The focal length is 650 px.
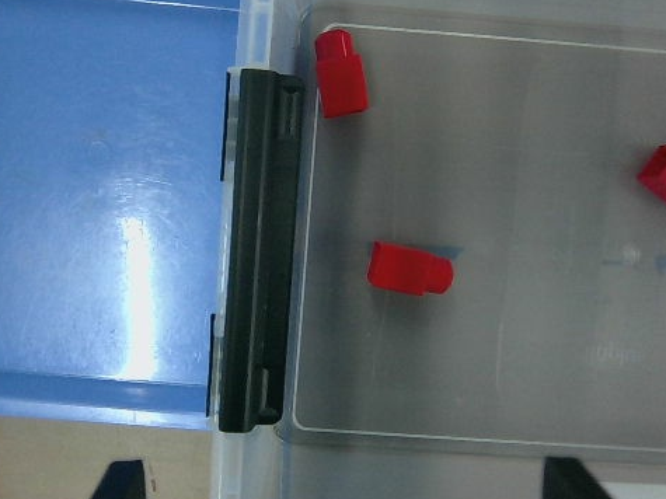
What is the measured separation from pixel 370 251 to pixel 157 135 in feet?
0.596

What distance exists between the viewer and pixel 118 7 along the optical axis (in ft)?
1.509

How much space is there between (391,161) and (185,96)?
0.161 meters

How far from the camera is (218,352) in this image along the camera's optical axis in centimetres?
32.9

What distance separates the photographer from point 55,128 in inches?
18.38

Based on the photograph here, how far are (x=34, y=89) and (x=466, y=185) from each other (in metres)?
0.328

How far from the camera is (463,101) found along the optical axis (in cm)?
48.5

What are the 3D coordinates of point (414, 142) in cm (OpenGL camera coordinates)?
(6.1, 8.0, -48.6)

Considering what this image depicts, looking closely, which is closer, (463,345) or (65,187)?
(65,187)

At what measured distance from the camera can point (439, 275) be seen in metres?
0.470

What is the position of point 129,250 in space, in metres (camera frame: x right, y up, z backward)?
(-0.153, -0.001, -0.481)

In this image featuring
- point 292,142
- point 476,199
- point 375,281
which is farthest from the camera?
point 476,199

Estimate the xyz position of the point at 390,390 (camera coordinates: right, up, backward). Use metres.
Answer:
(0.044, -0.109, -0.508)

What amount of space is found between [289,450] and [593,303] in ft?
0.854

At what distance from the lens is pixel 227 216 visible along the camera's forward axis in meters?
0.321

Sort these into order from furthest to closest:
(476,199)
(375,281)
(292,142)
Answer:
1. (476,199)
2. (375,281)
3. (292,142)

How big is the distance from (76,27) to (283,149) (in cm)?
24.4

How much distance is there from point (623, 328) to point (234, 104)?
1.182ft

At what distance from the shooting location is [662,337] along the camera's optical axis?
51.6 cm

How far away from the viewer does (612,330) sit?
0.513m

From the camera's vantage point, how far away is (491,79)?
0.484m

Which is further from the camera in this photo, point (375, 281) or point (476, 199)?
point (476, 199)
